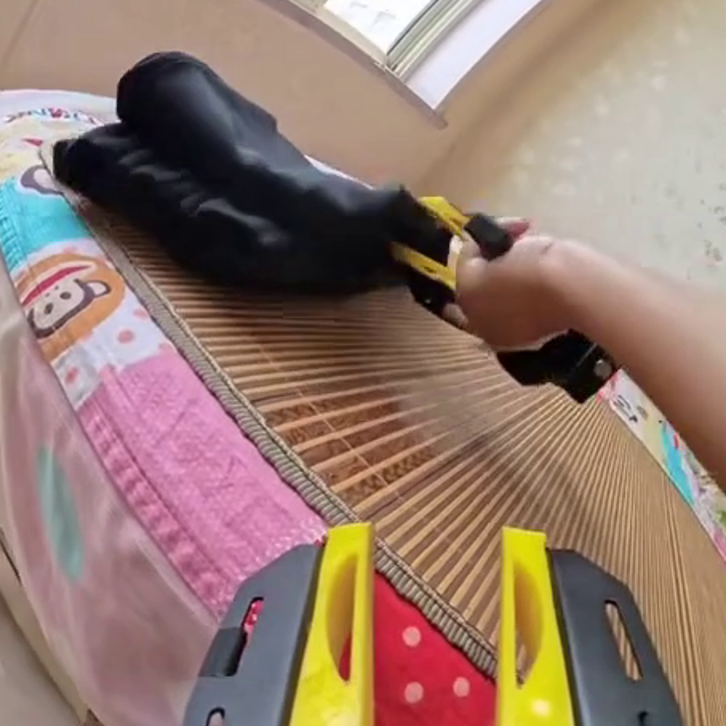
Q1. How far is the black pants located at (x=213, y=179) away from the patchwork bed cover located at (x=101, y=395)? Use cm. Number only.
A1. 15.9

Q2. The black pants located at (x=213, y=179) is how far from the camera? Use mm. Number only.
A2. 297

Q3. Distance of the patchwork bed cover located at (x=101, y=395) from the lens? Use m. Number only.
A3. 0.214

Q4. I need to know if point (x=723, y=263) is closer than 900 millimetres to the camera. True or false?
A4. false

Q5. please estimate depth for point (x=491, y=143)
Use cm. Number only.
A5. 175.1

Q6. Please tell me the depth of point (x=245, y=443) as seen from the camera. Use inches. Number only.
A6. 8.4

